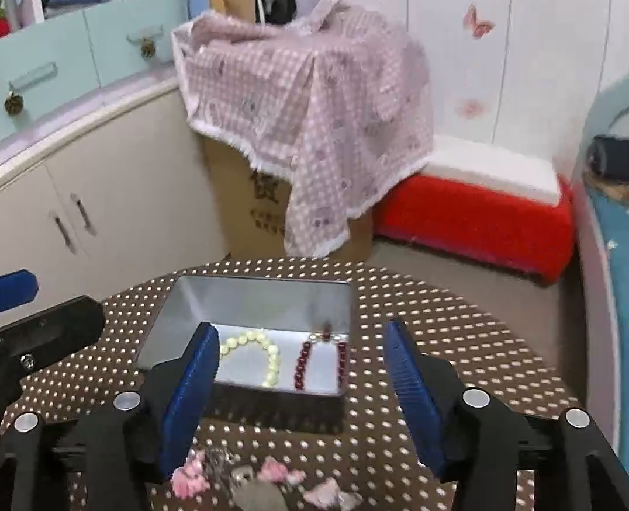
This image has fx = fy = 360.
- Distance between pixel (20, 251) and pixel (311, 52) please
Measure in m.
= 0.805
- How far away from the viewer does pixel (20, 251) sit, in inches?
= 24.6
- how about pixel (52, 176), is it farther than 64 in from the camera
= no
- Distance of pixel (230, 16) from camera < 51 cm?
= no
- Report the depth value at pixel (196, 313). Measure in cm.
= 31.1
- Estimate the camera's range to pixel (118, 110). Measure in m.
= 0.781
